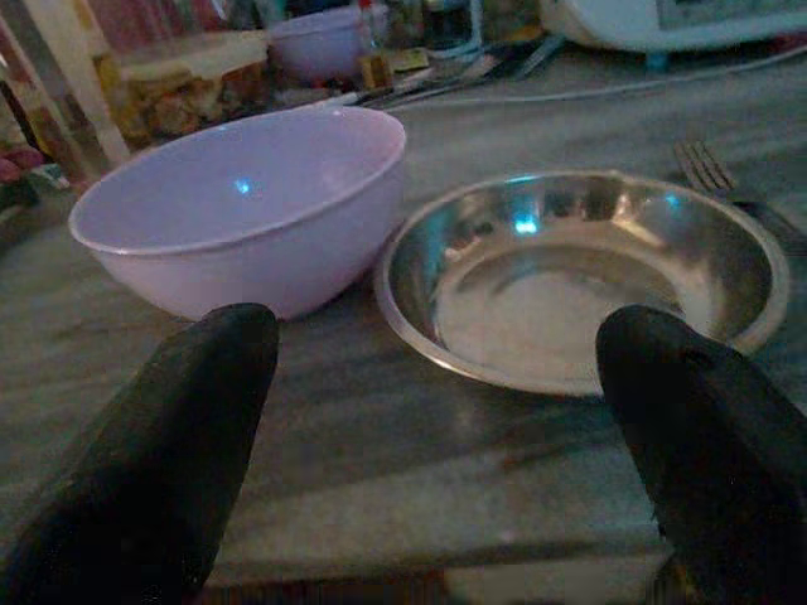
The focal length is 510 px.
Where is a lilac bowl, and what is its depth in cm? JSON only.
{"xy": [270, 208], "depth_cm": 29.5}
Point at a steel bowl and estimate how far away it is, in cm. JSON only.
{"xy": [499, 280], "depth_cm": 23.0}
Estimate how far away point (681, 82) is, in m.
0.42
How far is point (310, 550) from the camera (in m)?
0.15
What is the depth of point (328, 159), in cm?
28.3
